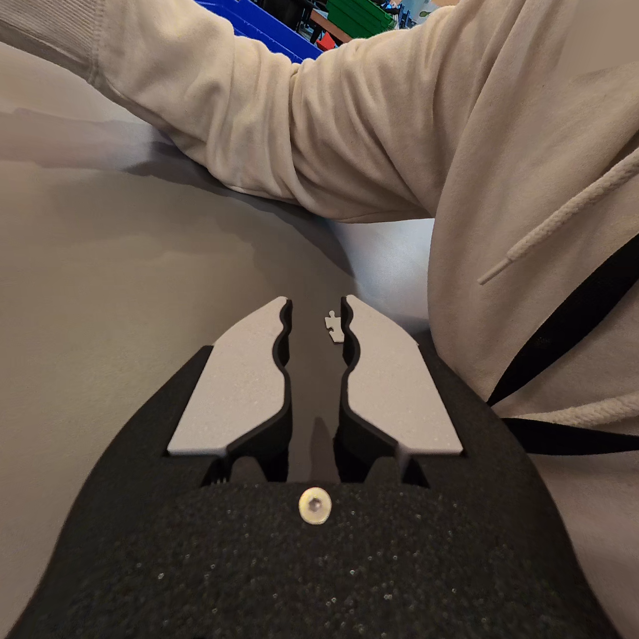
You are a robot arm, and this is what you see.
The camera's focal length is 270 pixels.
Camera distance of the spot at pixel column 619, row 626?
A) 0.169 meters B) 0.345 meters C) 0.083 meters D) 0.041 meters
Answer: A
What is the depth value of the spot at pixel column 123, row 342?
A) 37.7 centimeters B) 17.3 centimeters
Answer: B
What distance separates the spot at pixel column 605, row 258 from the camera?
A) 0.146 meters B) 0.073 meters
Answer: A
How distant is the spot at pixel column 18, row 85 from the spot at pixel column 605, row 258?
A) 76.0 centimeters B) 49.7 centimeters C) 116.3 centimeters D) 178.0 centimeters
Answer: B
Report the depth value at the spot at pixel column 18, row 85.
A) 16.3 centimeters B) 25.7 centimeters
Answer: B
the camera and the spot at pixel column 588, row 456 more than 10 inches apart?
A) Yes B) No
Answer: B
